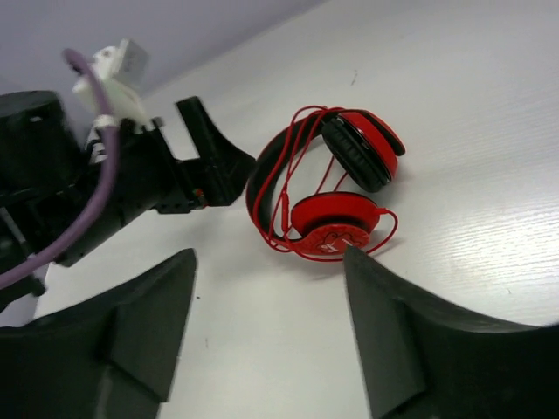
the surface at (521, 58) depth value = 13.8in.
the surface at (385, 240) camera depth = 13.7in.
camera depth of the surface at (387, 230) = 13.9in.
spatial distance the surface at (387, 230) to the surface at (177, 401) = 12.3in.
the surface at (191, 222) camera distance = 20.4in.
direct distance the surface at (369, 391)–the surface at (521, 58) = 15.4in.
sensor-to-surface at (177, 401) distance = 15.9in.
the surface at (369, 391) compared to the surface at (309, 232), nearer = The surface at (369, 391).
